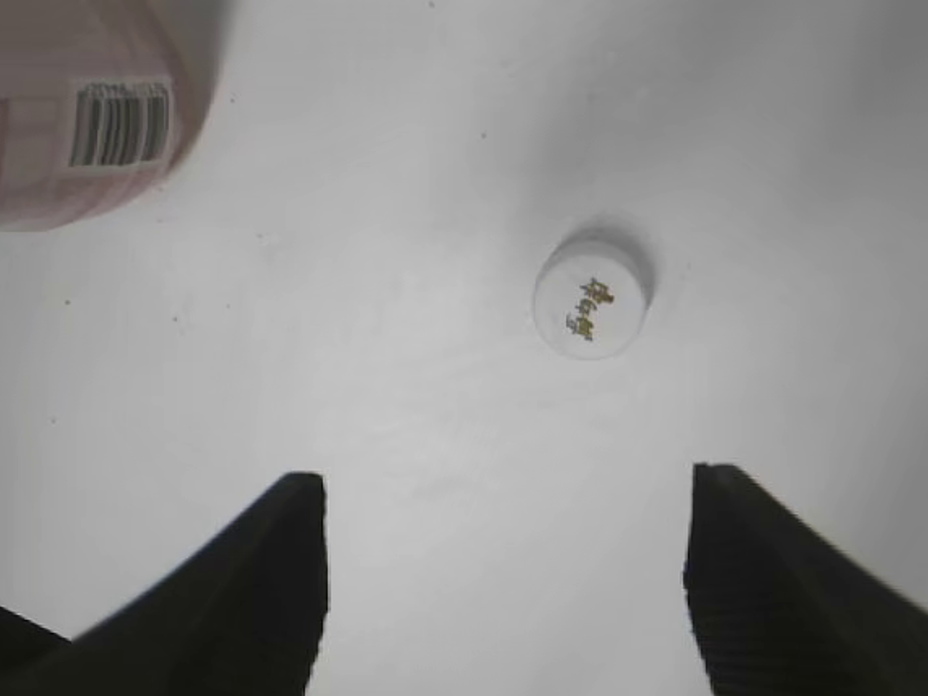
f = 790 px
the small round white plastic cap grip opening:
25 millimeters
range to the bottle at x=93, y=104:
156 millimeters
